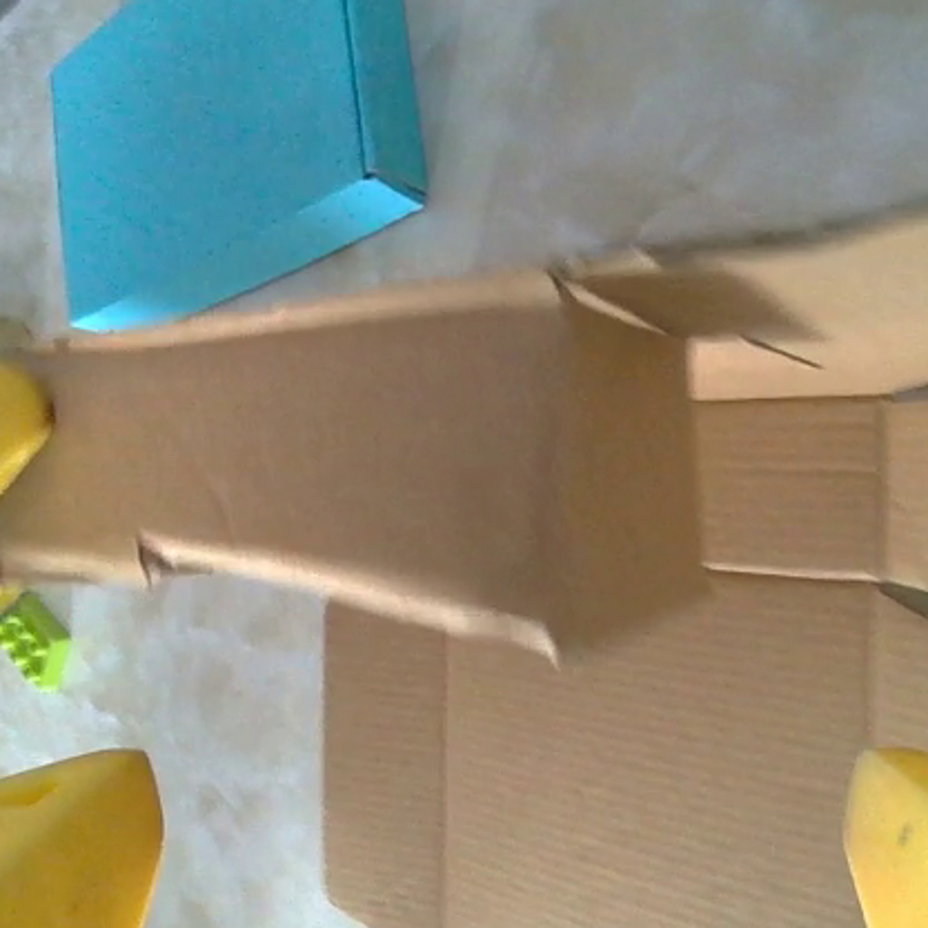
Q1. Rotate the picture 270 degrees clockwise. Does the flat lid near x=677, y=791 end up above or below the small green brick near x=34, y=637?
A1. above

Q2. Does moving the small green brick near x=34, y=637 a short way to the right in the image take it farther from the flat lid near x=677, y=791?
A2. no

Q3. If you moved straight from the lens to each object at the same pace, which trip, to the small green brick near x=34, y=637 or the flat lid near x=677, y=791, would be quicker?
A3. the flat lid

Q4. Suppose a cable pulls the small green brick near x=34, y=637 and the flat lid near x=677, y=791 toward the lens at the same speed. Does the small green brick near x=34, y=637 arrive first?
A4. no

